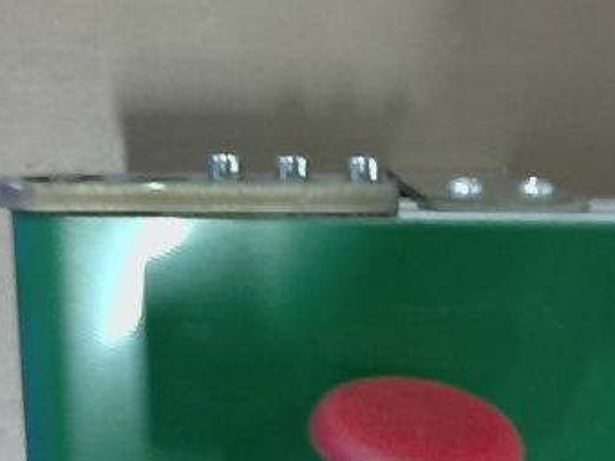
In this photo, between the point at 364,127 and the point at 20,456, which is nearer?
the point at 364,127

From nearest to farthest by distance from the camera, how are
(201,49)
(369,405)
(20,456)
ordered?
(369,405) < (201,49) < (20,456)

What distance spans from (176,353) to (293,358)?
1.03 inches

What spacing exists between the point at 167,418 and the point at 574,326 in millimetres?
93

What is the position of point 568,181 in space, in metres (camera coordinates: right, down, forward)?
(0.078, -0.015, 0.248)

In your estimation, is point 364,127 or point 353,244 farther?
point 364,127

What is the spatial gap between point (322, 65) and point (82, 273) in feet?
0.32

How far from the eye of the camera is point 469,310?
18.5cm

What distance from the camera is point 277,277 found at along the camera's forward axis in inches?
7.24

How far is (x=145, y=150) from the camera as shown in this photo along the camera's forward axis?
9.72 inches

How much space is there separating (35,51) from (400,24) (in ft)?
0.35

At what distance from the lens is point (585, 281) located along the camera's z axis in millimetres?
183

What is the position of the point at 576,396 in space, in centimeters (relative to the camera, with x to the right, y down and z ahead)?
(6.1, 3.8, 18.8)

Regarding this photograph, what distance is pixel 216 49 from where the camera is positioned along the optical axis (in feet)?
0.79

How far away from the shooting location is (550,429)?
0.623ft

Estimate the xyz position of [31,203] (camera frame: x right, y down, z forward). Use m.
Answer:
(-0.060, -0.006, 0.183)

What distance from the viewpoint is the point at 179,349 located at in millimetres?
186

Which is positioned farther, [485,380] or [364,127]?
[364,127]

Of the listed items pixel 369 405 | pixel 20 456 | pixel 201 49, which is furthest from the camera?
pixel 20 456

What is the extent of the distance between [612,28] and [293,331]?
0.13 m

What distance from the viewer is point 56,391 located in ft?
0.62

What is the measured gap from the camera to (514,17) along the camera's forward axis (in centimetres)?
24.0
